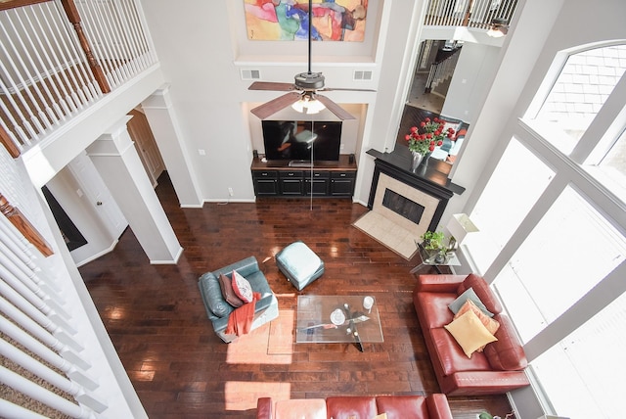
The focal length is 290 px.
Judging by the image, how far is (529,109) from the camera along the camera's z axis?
137 inches

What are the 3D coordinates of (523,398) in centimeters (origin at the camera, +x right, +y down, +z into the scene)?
(244, 219, 334)

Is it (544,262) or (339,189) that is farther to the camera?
(339,189)

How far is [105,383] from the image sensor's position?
111 centimetres

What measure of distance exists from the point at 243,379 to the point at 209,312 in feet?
3.14

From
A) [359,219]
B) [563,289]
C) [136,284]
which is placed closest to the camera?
[563,289]

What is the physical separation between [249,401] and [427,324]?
2508 mm

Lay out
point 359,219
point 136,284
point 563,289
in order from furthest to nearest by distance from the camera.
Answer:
point 359,219 > point 136,284 > point 563,289

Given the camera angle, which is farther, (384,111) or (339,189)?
(339,189)

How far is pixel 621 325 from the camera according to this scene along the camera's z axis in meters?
2.43

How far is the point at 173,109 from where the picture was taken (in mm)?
5184

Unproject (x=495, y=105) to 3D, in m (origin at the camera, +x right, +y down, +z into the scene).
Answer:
(2.44, -1.39, 3.86)

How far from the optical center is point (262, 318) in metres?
4.20

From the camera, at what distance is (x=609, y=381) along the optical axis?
251 cm

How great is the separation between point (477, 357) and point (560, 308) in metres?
1.13

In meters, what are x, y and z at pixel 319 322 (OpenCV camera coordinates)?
(0.09, 1.57, 4.03)

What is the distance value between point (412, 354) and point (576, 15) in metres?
4.28

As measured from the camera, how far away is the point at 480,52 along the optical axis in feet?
24.2

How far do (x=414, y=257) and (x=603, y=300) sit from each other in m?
2.90

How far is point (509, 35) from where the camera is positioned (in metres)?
3.44

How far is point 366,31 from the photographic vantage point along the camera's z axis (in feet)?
15.9

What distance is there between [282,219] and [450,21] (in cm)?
574
